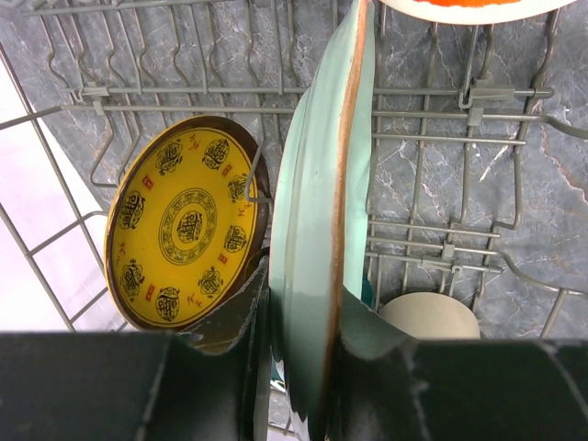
For my depth test, please say which of pixel <148, 303> and pixel <394, 244> is the farther object. Answer: My answer is pixel <394, 244>.
ok so pixel <266, 25> and pixel <454, 360>, which one is further away from the camera in this shot Answer: Pixel <266, 25>, by depth.
How far from the camera would you say pixel <498, 286> is? Answer: Somewhere near 0.283 meters.
Note to self: check how much farther pixel <548, 333> is from the camera than pixel <283, 86>. Answer: I'd say 0.041 meters.
If you measured straight from pixel <498, 286> to pixel <283, 86> with a ruler, what would you get? Answer: Looks like 0.225 meters.
